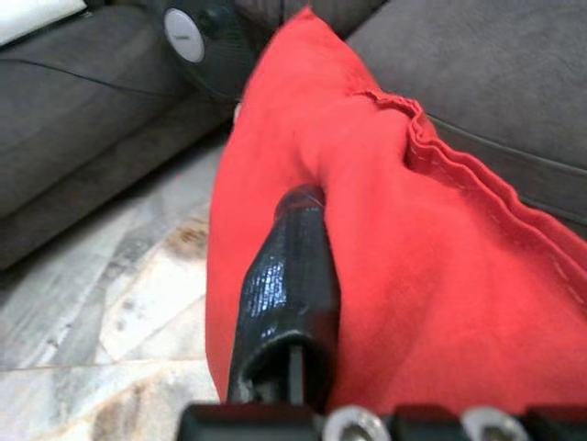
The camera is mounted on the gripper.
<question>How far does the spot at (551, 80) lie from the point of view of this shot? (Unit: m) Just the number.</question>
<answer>0.281</answer>
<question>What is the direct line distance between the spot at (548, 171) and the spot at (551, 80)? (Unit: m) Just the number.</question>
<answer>0.069</answer>
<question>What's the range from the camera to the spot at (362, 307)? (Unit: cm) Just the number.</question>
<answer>5.7</answer>
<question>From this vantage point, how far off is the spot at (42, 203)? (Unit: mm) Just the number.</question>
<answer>942</answer>
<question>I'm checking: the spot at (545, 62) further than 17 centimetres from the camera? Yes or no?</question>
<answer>Yes</answer>
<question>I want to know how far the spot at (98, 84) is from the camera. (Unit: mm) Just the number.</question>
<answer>868</answer>
